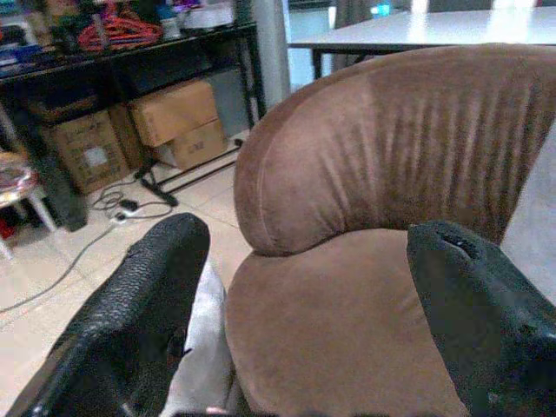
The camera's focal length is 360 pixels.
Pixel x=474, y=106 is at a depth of 68 centimetres.
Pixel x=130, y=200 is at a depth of 163 centimetres.
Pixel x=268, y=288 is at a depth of 68 centimetres.
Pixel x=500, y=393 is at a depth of 6 centimetres.
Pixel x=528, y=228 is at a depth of 52 centimetres.
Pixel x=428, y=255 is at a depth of 9 centimetres.
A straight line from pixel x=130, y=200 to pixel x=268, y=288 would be 118 centimetres long.
